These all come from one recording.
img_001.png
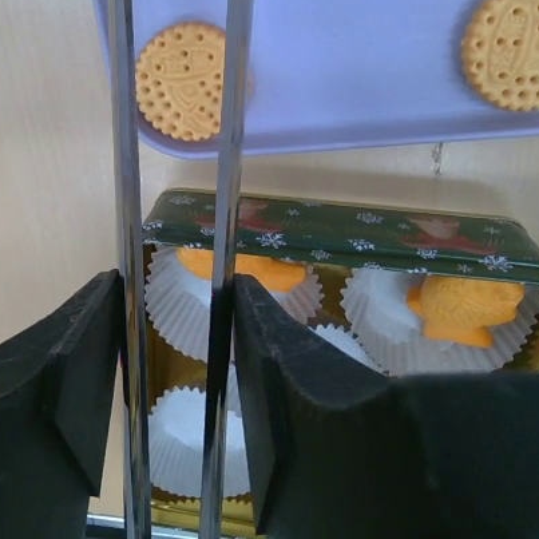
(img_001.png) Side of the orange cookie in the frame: right.
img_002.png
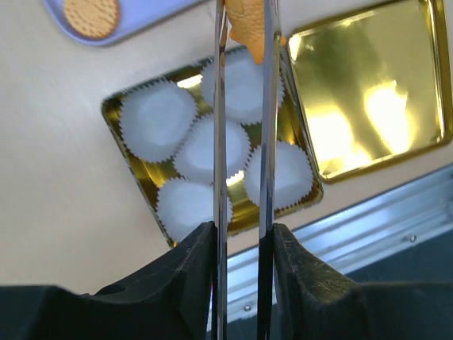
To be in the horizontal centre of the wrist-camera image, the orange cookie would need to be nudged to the right.
